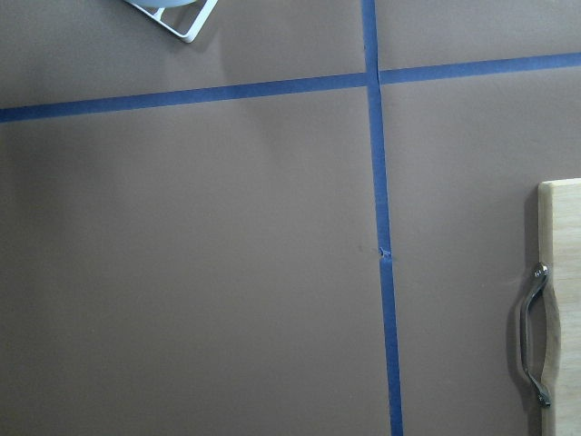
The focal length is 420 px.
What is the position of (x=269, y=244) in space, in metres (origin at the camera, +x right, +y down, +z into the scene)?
(-0.017, 0.019, 0.328)

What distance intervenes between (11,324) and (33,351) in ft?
0.091

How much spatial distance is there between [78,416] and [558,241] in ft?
1.317

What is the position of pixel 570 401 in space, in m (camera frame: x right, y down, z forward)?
(0.220, 0.143, 0.329)

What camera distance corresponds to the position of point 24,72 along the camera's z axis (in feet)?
1.024

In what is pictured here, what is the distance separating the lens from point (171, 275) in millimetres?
331

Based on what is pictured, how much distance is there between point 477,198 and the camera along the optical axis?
0.324 metres

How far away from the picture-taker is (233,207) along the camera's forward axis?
32.4 centimetres

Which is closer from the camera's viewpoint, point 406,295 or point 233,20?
point 233,20

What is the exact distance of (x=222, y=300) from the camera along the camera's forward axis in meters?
0.333

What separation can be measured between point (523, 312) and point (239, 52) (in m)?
0.297

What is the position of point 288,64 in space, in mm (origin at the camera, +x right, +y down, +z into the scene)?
(-2, -115, 312)

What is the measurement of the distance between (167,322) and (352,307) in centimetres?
14.7

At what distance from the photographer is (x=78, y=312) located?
33.4 centimetres

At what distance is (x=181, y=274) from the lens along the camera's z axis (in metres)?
0.331

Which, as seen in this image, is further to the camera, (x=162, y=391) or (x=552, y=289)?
(x=162, y=391)

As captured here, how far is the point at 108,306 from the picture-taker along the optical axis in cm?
33.4

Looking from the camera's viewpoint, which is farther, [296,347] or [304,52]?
[296,347]

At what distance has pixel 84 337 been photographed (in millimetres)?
336

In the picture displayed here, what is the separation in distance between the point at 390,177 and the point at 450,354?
0.494 feet

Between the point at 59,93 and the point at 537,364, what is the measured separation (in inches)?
16.84
